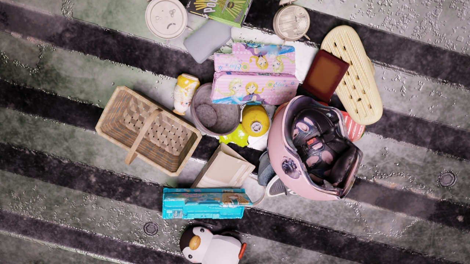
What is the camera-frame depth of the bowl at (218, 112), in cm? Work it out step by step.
Edges: (194, 92), (236, 128)
Real size across the view ≈ 14.6 cm
Size in the image = √((236 − 194)² + (128 − 92)²) = 55 px
Focal length ≈ 340 px
Depth = focal length × real size ÷ size in the image = 340 × 14.6 ÷ 55 = 90.3 cm
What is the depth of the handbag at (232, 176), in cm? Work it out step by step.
Edges: (206, 163), (261, 201)
Real size across the view ≈ 19.4 cm
Size in the image = √((261 − 206)² + (201 − 163)²) = 67 px
Depth = focal length × real size ÷ size in the image = 340 × 19.4 ÷ 67 = 98.4 cm
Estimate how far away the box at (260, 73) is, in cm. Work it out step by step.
Edges: (212, 83), (299, 82)
Real size across the view ≈ 22.0 cm
Size in the image = √((299 − 212)² + (83 − 82)²) = 87 px
Depth = focal length × real size ÷ size in the image = 340 × 22.0 ÷ 87 = 86.0 cm
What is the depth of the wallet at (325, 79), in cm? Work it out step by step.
Edges: (334, 55), (313, 95)
Real size across the view ≈ 11.7 cm
Size in the image = √((334 − 313)² + (95 − 55)²) = 45 px
Depth = focal length × real size ÷ size in the image = 340 × 11.7 ÷ 45 = 88.4 cm
